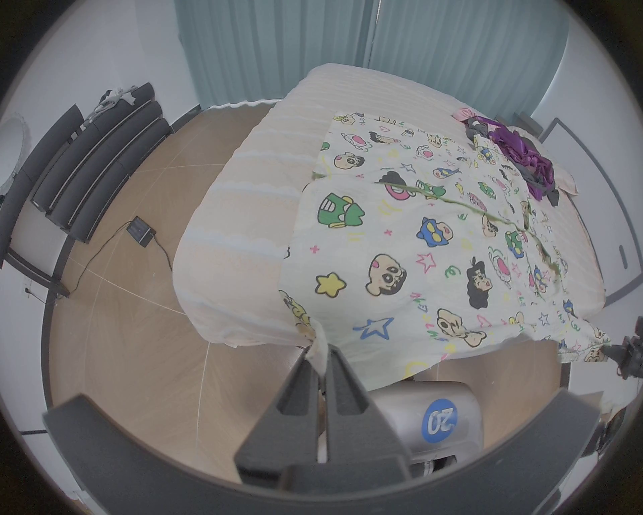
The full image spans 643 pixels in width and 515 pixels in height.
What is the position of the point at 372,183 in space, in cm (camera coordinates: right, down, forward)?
(6.3, -8.9, 19.5)

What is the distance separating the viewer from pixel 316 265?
145 millimetres

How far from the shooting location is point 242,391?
1.412 ft

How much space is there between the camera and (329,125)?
0.949ft

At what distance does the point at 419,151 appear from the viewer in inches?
10.55

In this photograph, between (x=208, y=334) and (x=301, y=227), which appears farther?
(x=208, y=334)

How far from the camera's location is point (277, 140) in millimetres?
256

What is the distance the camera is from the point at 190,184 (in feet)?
2.567

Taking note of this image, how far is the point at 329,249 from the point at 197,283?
0.143 meters

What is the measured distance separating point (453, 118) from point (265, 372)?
111.7 cm

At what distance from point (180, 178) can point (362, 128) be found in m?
1.083

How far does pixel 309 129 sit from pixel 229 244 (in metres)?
0.259

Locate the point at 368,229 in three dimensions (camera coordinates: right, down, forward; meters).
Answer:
(0.048, -0.028, 0.170)

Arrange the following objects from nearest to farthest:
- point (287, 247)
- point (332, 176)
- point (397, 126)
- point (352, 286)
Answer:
point (352, 286)
point (287, 247)
point (332, 176)
point (397, 126)

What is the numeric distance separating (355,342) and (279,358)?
46.9 cm

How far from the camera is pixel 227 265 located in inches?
6.18

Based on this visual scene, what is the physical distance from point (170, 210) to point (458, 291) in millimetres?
1105

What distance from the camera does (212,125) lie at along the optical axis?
1.115 m

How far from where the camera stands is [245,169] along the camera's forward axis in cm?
21.9

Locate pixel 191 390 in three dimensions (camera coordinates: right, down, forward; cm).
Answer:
(-43.2, 44.1, 40.3)

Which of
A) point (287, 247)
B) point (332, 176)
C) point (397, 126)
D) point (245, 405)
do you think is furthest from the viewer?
point (245, 405)

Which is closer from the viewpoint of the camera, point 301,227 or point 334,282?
point 334,282

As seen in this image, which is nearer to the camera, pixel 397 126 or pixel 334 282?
pixel 334 282
